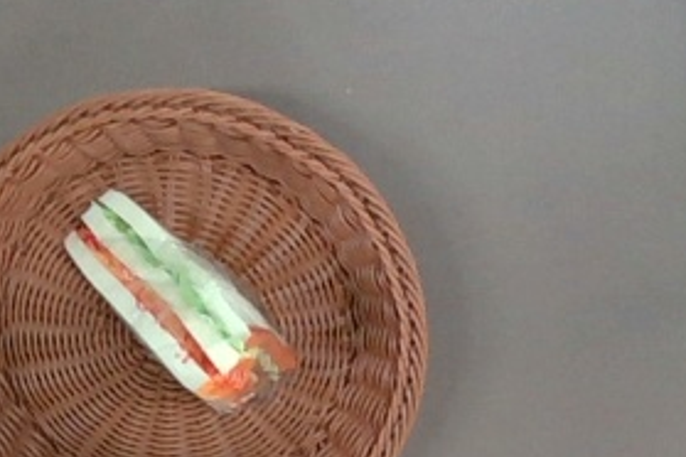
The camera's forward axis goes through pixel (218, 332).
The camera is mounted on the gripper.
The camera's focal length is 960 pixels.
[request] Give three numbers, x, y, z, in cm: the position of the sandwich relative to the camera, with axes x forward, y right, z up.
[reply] (50.5, -2.4, 1.7)
